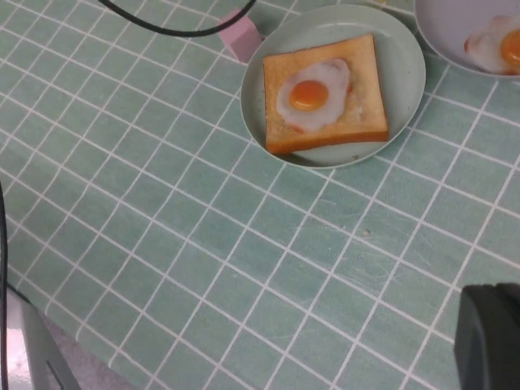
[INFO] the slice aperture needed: 0.114 meters
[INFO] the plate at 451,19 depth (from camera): 0.495 meters
